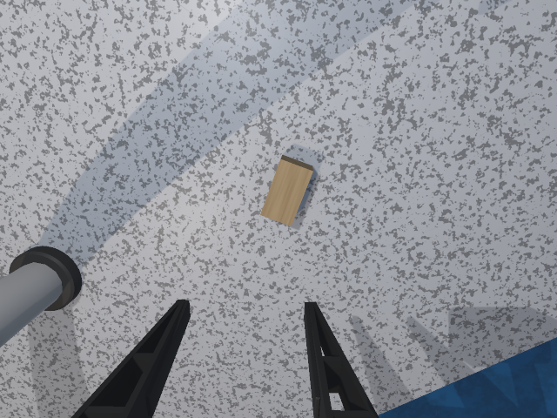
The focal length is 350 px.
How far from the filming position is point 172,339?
103mm

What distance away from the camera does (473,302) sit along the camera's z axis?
0.45m

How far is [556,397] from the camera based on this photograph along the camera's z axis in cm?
53.1

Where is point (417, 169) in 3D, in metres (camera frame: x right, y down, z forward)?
(0.160, -0.046, 0.401)

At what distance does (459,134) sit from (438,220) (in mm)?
102

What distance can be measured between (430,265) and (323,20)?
0.31 m

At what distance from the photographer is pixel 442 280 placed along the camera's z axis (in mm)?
441

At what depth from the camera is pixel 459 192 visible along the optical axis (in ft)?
1.33

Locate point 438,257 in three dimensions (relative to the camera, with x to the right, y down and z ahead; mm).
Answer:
(199, 60, 432)

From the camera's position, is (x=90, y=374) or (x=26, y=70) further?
(x=90, y=374)

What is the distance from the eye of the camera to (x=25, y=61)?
15.54 inches

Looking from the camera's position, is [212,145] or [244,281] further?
[244,281]

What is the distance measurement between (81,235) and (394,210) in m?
0.40

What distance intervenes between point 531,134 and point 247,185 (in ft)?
1.06

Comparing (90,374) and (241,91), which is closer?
(241,91)

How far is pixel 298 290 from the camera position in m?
0.46

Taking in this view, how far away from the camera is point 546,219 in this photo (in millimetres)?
408
